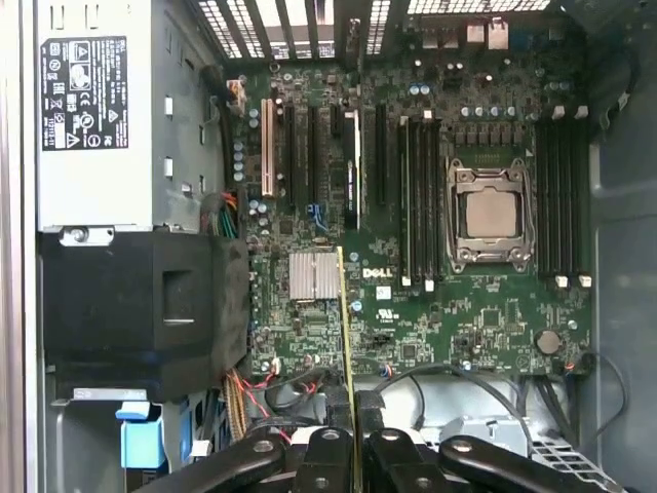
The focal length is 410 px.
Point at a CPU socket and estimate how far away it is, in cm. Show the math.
Position in the image: (489, 200)
Opposite edges: (489, 169), (490, 262)
Size in pixels = √((490 − 489)² + (262 − 169)²) = 93 px
Real size ≈ 8.3 cm
Depth = focal length × real size ÷ size in pixels = 410 × 8.3 ÷ 93 = 36.6 cm
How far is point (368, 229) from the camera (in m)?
0.370
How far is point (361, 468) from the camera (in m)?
0.125
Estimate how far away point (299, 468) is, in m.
0.097
